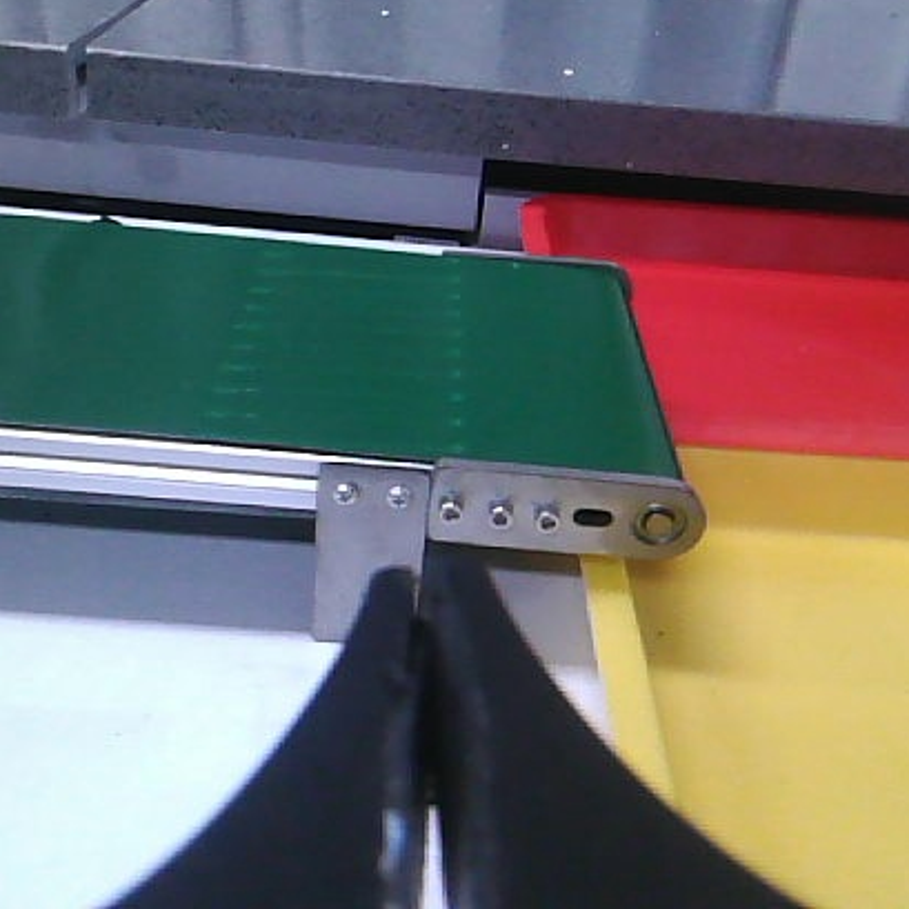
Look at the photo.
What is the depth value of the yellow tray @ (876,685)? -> 347 millimeters.
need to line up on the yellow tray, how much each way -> 143 millimeters right, 149 millimeters down.
